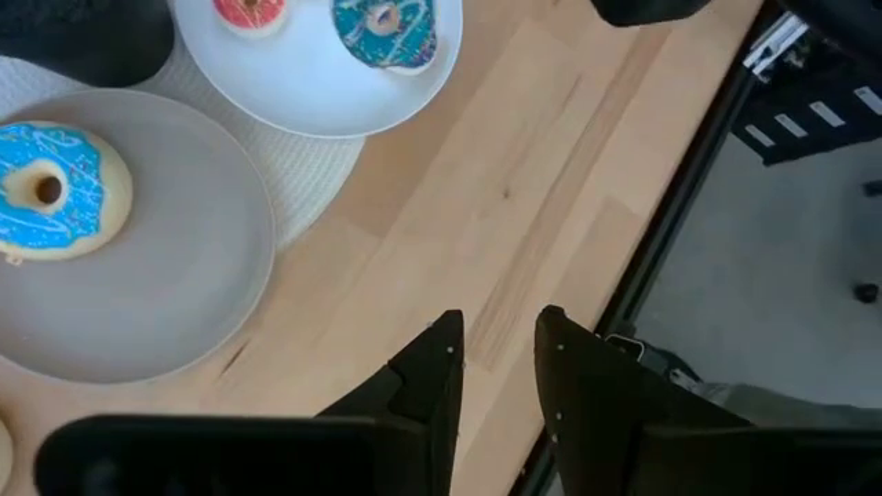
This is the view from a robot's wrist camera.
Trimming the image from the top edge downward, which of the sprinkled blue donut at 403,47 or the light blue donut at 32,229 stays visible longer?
the light blue donut
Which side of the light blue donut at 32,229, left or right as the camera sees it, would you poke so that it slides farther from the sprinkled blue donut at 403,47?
right
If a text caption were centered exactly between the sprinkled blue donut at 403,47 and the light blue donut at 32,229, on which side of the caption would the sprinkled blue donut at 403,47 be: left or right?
right
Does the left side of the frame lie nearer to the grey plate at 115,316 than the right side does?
yes
